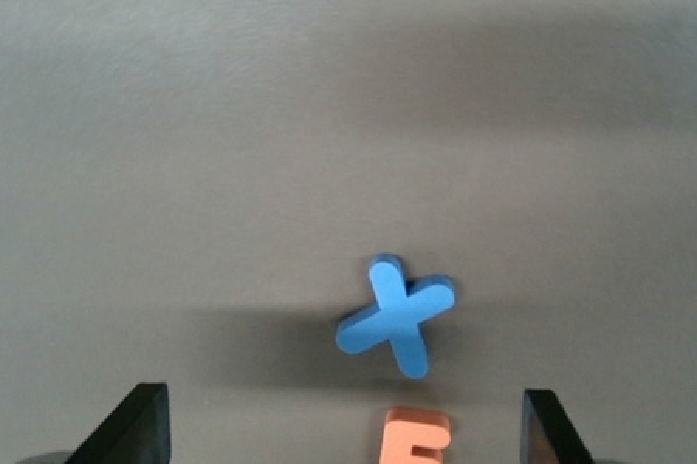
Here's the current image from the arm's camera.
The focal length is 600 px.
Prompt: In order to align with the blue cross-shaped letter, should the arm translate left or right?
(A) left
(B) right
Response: B

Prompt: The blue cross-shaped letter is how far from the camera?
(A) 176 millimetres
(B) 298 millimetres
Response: A

